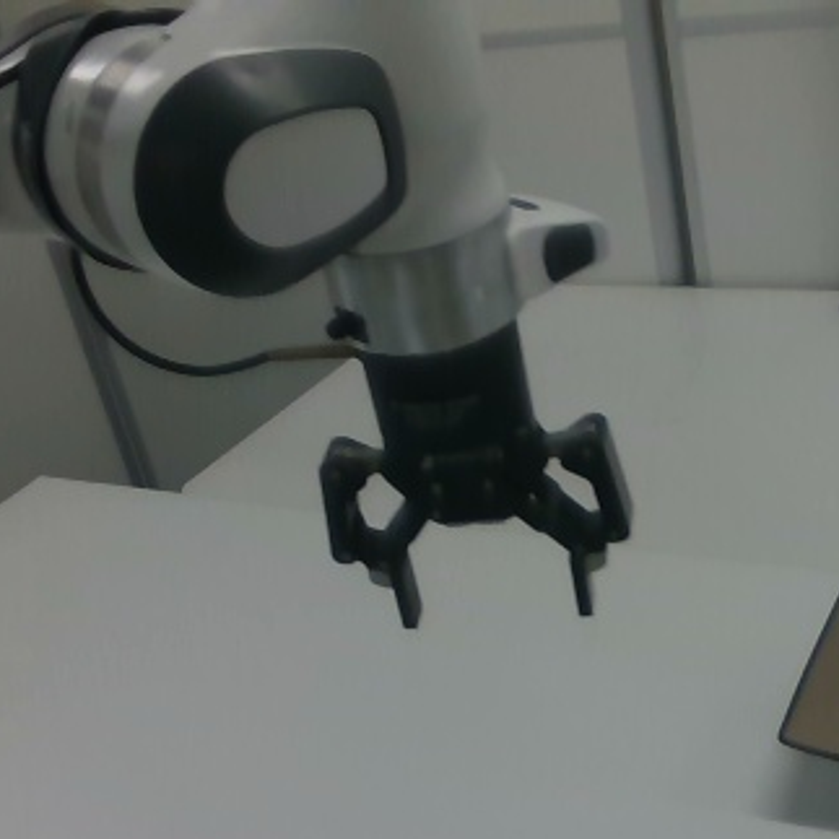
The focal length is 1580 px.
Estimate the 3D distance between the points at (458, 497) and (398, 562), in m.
0.051
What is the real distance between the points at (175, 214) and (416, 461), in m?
0.206
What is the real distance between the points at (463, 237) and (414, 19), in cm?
9.0
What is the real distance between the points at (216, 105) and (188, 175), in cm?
2.7
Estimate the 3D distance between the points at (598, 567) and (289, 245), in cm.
25.5
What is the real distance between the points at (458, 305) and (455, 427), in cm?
6.1
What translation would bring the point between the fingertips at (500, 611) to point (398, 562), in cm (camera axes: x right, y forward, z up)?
-5.0, -2.7, 2.5
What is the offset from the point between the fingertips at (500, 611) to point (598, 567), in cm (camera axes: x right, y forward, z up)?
5.0, -3.1, 2.2
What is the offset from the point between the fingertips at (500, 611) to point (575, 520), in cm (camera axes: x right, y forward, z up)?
3.9, -2.9, 4.5
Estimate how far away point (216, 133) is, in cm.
56.8
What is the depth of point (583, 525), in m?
0.779
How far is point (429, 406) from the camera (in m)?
0.708
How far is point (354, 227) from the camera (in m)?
0.617
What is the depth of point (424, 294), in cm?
67.0
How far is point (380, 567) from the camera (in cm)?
79.4
